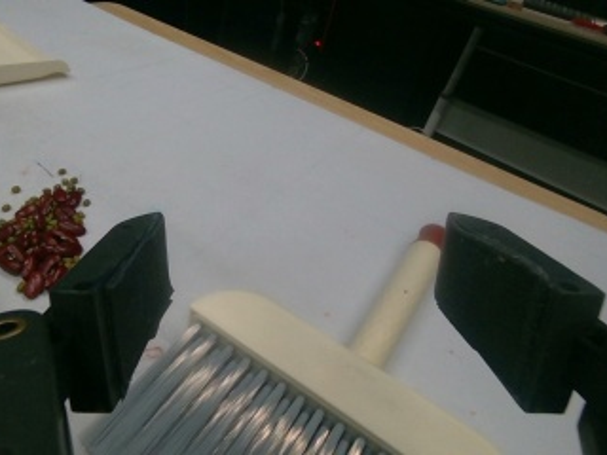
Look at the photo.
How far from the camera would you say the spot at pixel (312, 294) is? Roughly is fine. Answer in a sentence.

From the look of it, the spot at pixel (312, 294) is 10 inches from the camera.

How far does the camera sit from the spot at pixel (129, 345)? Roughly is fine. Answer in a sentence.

From the lens, the spot at pixel (129, 345) is about 3 inches away.

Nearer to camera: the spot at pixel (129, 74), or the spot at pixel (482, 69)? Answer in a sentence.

Out of the spot at pixel (129, 74) and the spot at pixel (482, 69), closest to the camera is the spot at pixel (129, 74).

